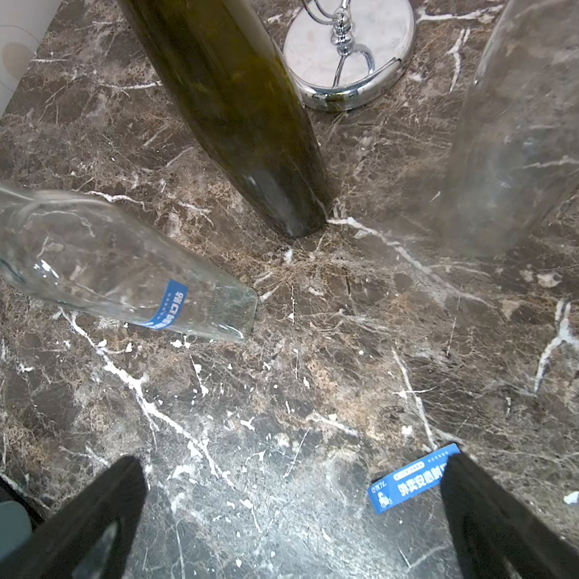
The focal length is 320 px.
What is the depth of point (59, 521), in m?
0.068
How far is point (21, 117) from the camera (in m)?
0.526
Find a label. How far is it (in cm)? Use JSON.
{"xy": [168, 302], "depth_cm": 20.7}
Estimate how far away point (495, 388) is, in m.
0.254
